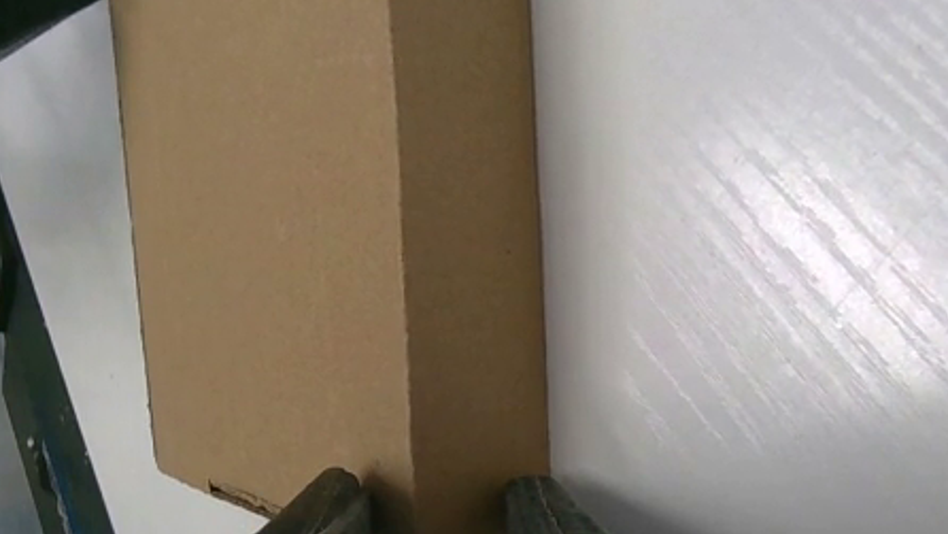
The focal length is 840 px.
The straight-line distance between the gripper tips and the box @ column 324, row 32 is 3in.
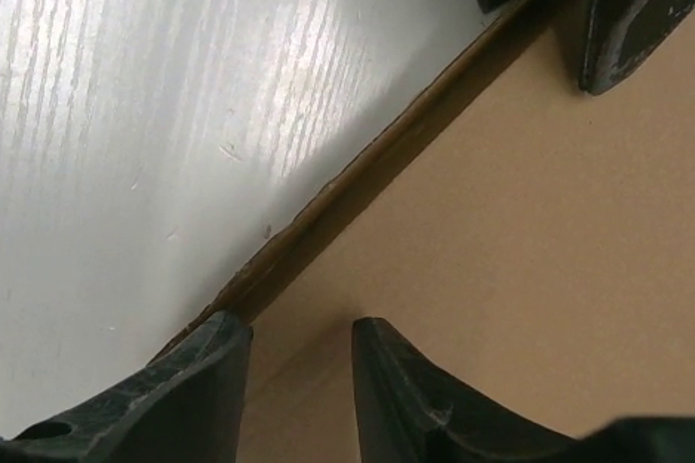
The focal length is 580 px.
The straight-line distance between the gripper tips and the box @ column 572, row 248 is 3in.
